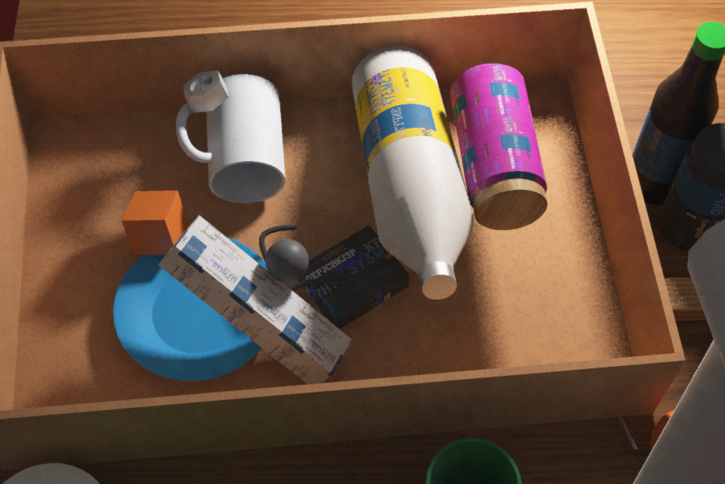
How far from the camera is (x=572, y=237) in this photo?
3.796 ft

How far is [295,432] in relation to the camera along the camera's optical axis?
1020mm

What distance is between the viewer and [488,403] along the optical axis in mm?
1003

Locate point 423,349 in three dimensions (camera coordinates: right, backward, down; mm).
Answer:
(58, -1093, 102)

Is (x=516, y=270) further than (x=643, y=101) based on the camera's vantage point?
No

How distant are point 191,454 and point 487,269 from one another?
34.0 cm

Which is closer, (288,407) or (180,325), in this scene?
(288,407)

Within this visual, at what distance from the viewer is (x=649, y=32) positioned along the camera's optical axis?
4.261 feet

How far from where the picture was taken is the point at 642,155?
44.70 inches

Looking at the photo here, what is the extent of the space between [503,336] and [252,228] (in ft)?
0.904

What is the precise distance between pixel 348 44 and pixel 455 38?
111 mm

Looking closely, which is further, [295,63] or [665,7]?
[665,7]

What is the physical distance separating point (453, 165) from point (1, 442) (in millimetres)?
466

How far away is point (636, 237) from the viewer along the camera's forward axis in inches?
41.33

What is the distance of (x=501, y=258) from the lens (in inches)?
45.06

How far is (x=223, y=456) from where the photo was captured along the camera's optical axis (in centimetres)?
104.1

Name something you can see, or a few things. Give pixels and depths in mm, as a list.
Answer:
- block (154, 221): 1087 mm
- bottle (679, 113): 1058 mm

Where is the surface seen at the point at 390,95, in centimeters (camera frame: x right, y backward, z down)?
(2.8, -111.2, -14.2)
